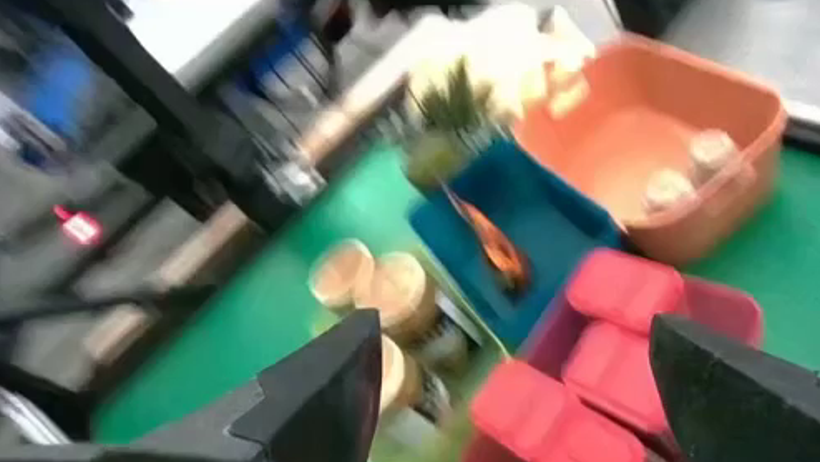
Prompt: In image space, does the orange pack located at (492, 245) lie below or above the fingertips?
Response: above

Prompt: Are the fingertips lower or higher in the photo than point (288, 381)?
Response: higher

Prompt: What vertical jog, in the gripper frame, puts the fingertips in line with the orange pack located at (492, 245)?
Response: down: 107 mm

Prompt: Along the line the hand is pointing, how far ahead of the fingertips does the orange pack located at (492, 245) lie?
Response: roughly 331 mm

